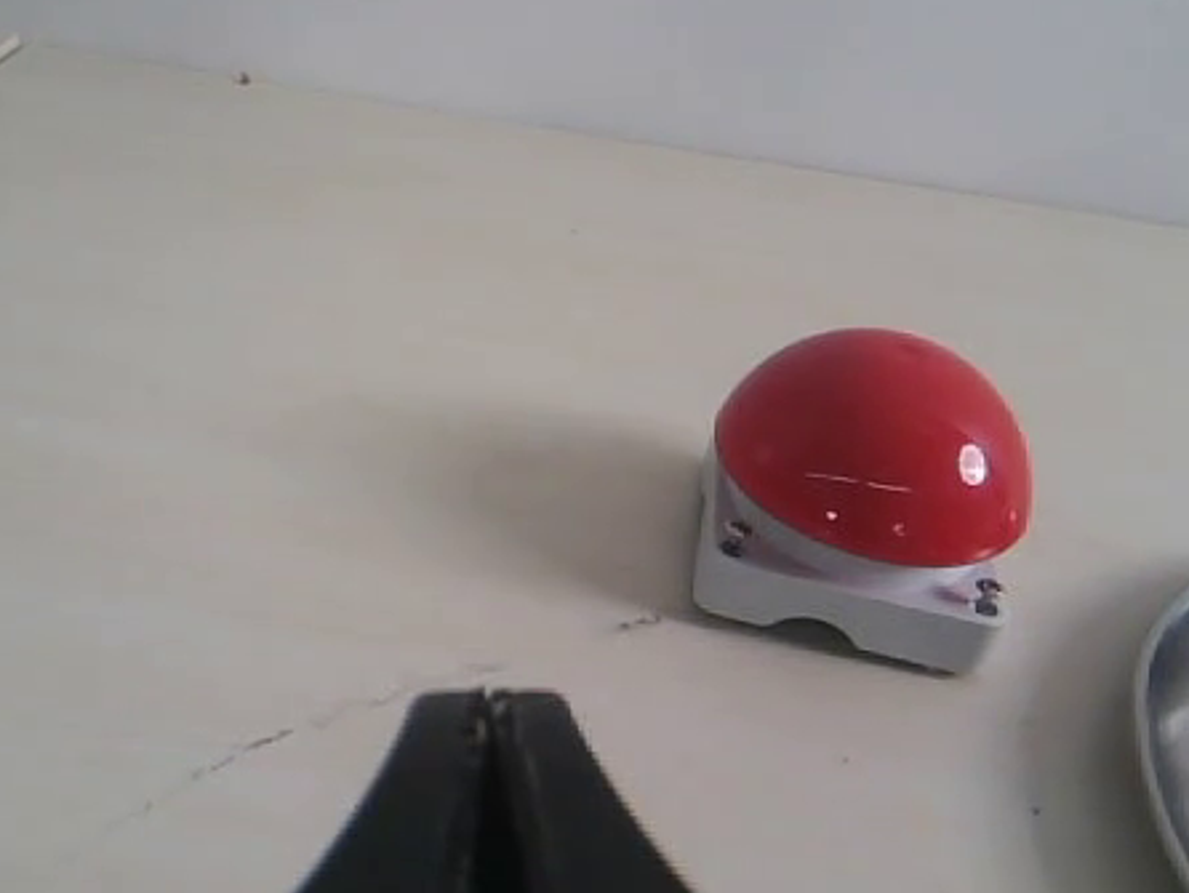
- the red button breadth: 84 millimeters
